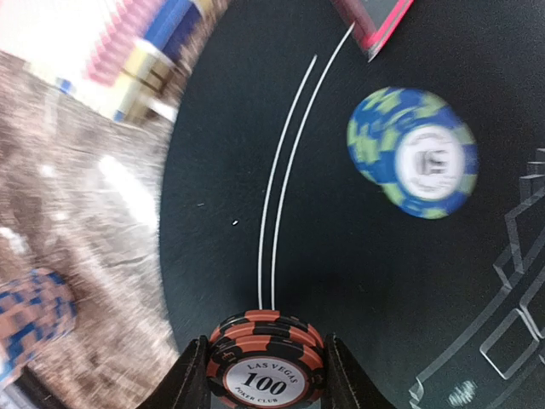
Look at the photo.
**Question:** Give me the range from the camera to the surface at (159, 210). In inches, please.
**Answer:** 4.6 in, roughly.

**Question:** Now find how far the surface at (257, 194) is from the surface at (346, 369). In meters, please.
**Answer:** They're about 0.070 m apart.

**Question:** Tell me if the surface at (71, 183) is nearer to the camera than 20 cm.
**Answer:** yes

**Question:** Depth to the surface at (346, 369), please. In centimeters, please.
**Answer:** It's roughly 7.1 cm from the lens.

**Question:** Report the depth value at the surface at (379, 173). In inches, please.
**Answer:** The depth is 3.8 in.

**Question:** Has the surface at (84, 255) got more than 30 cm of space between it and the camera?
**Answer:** no

